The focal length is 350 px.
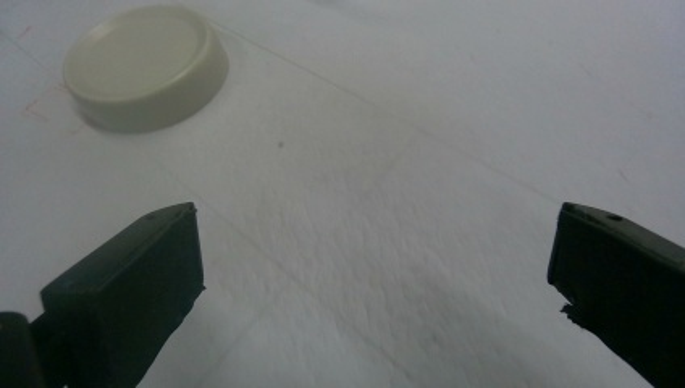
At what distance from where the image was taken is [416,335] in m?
0.13

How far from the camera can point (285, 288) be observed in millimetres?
140

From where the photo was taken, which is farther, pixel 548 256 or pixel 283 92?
pixel 283 92

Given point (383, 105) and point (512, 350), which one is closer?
point (512, 350)

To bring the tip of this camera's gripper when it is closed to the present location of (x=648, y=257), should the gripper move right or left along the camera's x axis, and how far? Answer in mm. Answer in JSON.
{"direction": "right", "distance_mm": 48}

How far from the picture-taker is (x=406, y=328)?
0.13m

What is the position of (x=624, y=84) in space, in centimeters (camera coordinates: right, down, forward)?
(14.9, -5.7, 18.4)

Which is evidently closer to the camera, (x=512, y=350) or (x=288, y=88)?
(x=512, y=350)

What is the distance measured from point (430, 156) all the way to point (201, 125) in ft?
0.39

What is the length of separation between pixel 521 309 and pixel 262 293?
9.9 cm

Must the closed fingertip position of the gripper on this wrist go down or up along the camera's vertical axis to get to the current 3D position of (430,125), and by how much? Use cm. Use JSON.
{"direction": "up", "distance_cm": 4.1}

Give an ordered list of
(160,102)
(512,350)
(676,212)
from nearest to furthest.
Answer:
(512,350) < (676,212) < (160,102)

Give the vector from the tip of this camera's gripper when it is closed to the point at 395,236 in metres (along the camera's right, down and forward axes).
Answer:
(0.013, 0.012, 0.035)

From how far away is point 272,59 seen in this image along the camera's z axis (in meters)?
0.21

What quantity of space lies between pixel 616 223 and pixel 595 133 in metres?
0.12

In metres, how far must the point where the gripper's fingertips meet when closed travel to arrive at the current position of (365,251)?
0.04

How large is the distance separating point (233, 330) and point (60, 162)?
13.3 cm

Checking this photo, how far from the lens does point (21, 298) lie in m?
0.14

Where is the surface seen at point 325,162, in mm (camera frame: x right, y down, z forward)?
(-8, -15, 170)

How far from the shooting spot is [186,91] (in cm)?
18.1

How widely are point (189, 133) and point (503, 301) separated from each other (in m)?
0.17

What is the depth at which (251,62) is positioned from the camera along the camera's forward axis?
8.28 inches

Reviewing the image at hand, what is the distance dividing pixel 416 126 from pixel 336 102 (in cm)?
4.4

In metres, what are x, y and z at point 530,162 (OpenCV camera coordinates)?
(0.087, -0.014, 0.162)

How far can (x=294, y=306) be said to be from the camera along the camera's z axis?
0.447 feet

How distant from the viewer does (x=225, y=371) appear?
4.97 inches

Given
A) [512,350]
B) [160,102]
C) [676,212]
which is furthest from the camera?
[160,102]
